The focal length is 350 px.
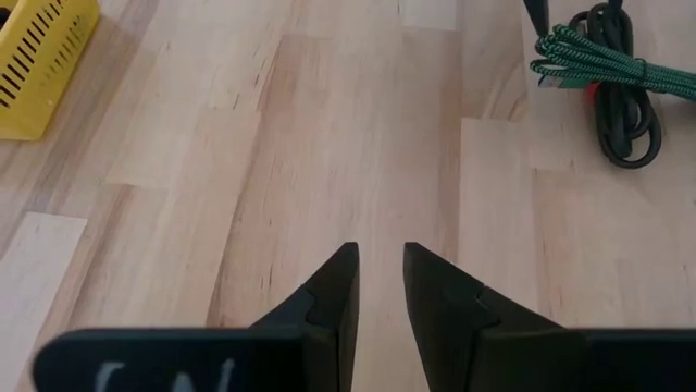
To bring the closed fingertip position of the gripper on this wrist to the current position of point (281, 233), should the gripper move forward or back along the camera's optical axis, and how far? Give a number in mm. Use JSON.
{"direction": "forward", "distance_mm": 107}

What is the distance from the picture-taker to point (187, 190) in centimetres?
22.7

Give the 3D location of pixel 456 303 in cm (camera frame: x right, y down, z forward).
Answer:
(2.0, 2.0, 6.8)

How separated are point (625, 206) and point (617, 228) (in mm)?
17

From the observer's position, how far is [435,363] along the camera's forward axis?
7.8 cm

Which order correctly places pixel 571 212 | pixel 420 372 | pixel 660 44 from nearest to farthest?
pixel 420 372 → pixel 571 212 → pixel 660 44

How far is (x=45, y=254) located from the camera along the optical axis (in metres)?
0.212

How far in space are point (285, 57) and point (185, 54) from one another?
0.253 feet

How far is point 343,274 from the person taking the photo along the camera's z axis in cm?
8.1

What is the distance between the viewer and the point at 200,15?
0.927 feet

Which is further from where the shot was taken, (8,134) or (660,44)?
(660,44)

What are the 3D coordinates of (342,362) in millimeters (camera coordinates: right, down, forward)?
(-2, 31, 67)

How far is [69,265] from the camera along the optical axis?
209 mm

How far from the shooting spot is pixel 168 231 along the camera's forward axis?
21.7cm

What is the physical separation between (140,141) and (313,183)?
0.125 metres

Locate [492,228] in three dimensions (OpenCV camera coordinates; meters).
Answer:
(0.087, 0.017, 0.217)

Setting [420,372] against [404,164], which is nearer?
[420,372]

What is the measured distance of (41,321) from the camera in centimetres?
19.7

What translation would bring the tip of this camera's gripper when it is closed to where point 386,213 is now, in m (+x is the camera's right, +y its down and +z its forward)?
(0.012, -0.010, 0.111)

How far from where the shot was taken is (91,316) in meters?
0.199

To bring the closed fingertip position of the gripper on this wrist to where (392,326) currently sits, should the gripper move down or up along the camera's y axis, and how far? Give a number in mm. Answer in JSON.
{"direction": "down", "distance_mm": 51}

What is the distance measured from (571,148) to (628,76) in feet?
0.176

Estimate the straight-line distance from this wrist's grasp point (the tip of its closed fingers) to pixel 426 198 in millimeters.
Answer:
122

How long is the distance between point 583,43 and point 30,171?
36.4 cm

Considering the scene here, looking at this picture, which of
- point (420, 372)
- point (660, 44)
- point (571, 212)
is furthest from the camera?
point (660, 44)

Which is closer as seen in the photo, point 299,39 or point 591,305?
point 591,305

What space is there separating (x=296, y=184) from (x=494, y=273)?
133mm
